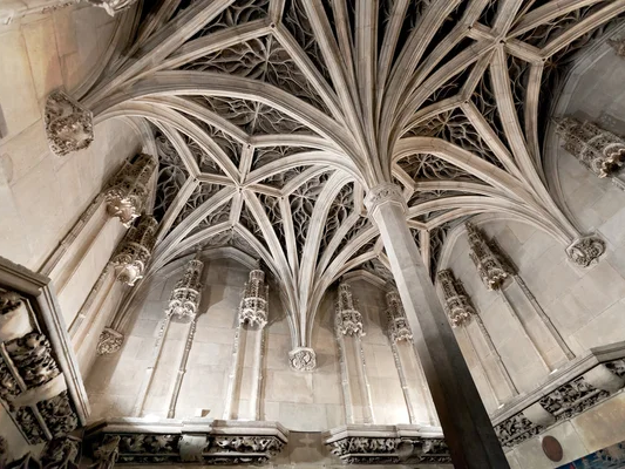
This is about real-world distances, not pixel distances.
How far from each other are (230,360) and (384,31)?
7894 millimetres

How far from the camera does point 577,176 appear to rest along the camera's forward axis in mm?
7862

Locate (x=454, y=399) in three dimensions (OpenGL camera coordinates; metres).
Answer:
(1.44, -1.67, -3.71)

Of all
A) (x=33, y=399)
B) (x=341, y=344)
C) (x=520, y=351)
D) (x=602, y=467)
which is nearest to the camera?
(x=33, y=399)

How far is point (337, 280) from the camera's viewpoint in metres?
11.5

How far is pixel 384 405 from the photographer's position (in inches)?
331

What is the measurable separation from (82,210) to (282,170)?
15.5 feet

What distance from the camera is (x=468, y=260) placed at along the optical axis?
1011 cm

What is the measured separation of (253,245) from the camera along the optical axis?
35.8 ft

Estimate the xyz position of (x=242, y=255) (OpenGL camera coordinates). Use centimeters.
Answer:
(-211, -62, -1130)

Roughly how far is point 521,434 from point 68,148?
30.2ft

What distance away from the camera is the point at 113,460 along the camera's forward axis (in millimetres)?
5350

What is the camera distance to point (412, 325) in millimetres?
4570

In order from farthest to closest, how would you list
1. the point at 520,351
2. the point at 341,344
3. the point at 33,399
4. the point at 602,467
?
the point at 341,344, the point at 520,351, the point at 602,467, the point at 33,399

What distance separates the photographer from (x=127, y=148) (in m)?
7.79

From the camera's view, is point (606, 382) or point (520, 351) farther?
point (520, 351)

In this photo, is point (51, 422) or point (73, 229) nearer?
point (51, 422)

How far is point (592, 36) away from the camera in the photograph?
8351mm

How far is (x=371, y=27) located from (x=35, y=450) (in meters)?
8.83

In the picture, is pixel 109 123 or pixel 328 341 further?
pixel 328 341

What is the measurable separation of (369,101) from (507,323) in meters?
5.86

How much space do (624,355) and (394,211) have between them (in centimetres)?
435

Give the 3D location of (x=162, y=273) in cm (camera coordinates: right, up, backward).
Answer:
(-396, -104, -999)
